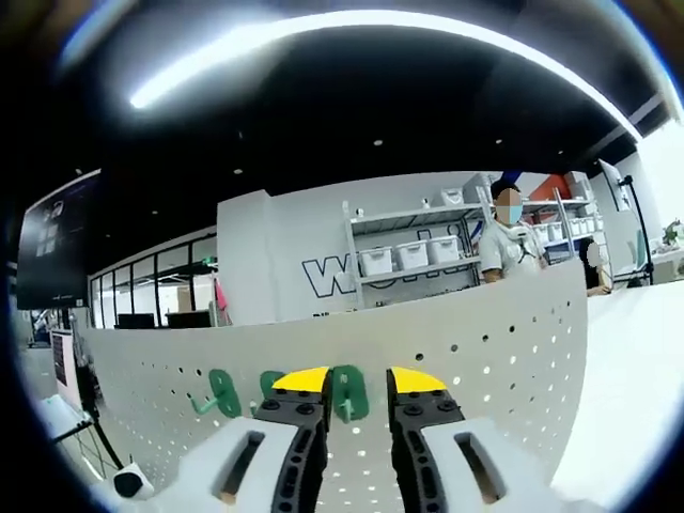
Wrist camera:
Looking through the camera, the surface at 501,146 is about 2.43m away.
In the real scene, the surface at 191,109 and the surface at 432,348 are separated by 2.42m, point to point.
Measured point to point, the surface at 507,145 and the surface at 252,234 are 3.72m apart.
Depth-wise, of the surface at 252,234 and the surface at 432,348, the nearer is the surface at 432,348.
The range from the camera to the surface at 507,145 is 2.39m.
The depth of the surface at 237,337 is 0.15m.
